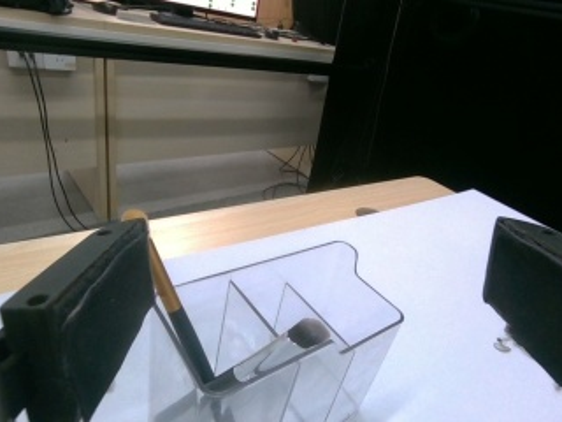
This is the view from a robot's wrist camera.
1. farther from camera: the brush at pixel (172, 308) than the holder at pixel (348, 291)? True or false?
False
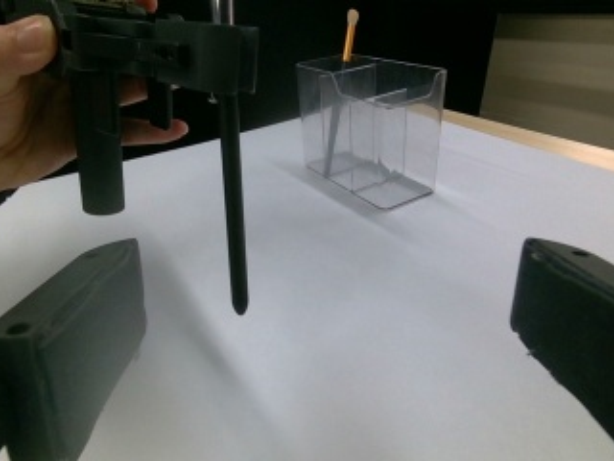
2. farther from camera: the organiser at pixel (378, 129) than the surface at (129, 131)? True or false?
True
